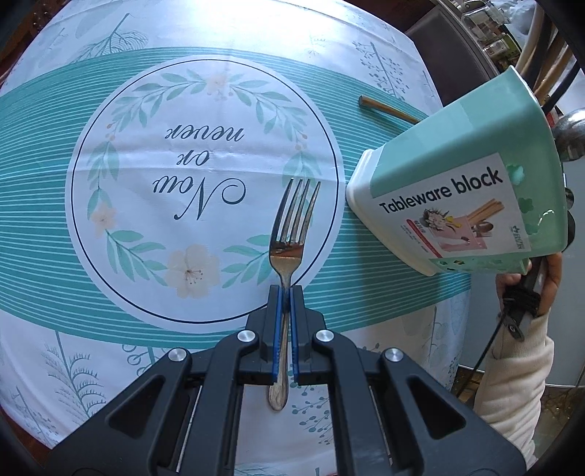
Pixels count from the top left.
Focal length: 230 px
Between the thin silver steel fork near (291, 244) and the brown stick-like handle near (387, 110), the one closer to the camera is the thin silver steel fork.
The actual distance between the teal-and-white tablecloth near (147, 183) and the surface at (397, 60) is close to 30.8 centimeters.
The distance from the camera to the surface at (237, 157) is 12.0 centimeters.
